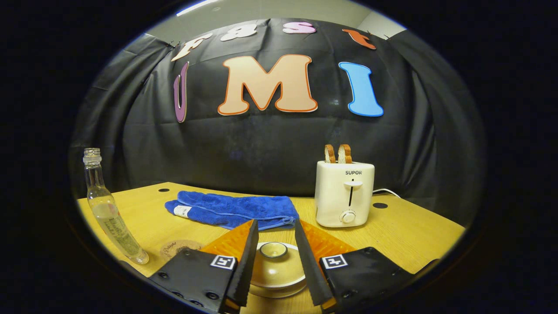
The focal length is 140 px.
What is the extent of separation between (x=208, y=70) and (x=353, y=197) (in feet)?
2.624

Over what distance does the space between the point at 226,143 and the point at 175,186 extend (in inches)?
15.12

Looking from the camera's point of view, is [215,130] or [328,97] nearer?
[328,97]

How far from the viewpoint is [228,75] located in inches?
18.57

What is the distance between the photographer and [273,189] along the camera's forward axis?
557 mm

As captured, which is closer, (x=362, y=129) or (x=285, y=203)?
(x=285, y=203)

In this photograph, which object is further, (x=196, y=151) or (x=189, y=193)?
(x=196, y=151)

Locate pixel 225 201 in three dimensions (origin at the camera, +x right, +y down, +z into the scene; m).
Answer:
(-0.165, 0.143, 0.392)

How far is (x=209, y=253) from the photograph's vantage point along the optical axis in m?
0.068

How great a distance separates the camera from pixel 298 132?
1.647 ft

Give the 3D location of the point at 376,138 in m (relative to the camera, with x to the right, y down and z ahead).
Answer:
(0.392, -0.100, 0.456)

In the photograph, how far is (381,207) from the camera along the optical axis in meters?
0.363

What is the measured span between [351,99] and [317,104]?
0.494 feet

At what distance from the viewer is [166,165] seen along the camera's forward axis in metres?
0.569

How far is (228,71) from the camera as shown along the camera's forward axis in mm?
469

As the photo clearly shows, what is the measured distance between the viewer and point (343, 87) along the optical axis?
1.515 ft

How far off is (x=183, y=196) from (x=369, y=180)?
52.3 centimetres
